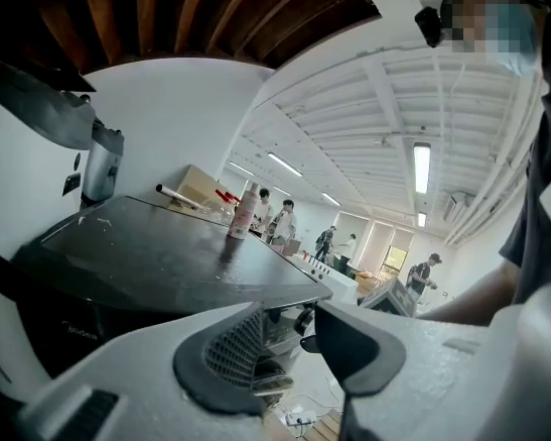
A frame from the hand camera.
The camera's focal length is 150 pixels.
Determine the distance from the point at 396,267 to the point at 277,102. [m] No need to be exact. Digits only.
5.0
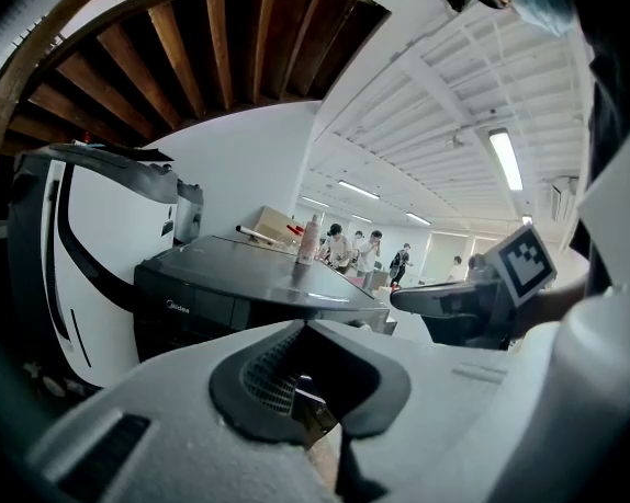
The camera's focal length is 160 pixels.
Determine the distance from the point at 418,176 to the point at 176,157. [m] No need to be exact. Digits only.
4.0
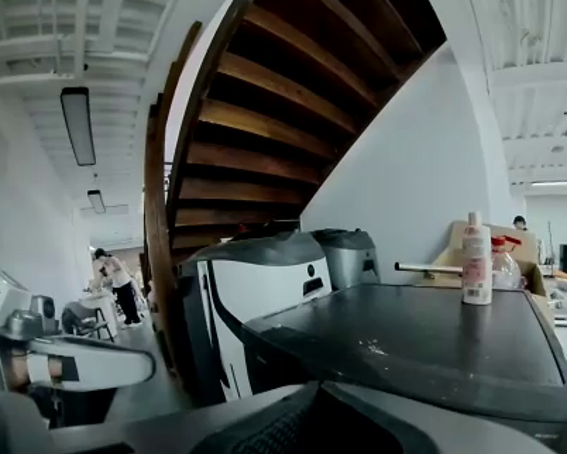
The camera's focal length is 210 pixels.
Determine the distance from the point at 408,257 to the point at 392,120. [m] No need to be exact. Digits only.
1.1
